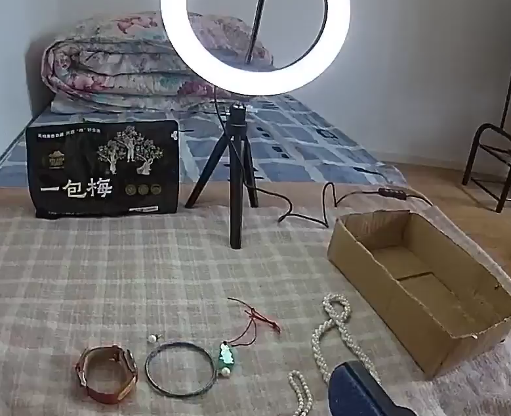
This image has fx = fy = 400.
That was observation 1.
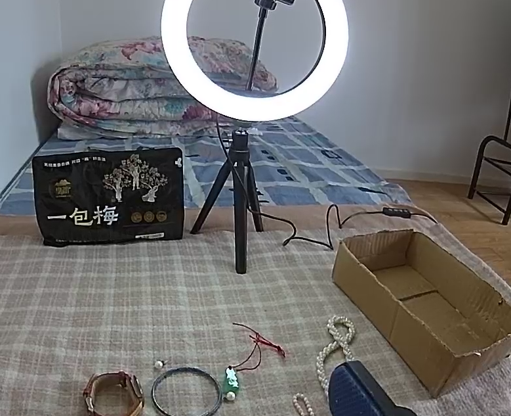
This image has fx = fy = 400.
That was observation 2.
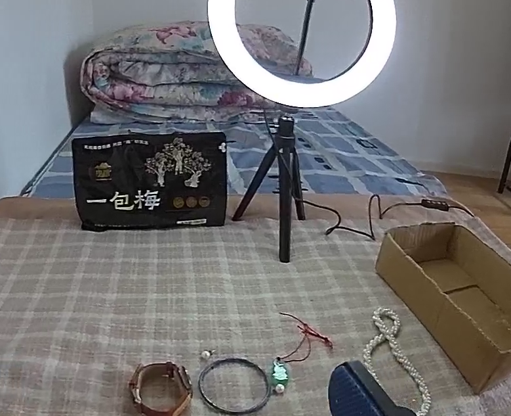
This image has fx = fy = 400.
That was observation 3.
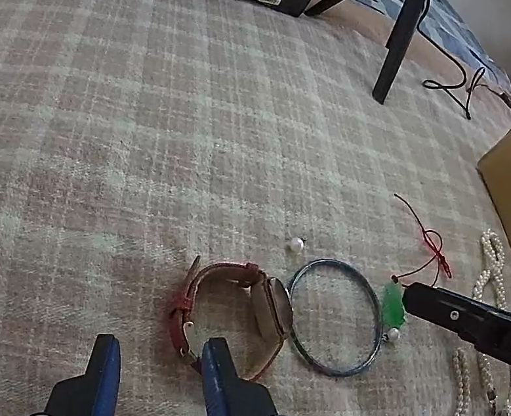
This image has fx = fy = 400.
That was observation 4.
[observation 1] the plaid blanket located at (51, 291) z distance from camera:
42.7 cm
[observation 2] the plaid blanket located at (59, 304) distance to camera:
45.5 cm
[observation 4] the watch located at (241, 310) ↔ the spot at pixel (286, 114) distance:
15.8 cm
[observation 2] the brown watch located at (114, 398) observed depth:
34.4 cm
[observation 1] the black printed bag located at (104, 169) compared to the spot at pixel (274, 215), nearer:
The black printed bag located at (104, 169)
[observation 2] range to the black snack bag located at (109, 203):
59.7 cm
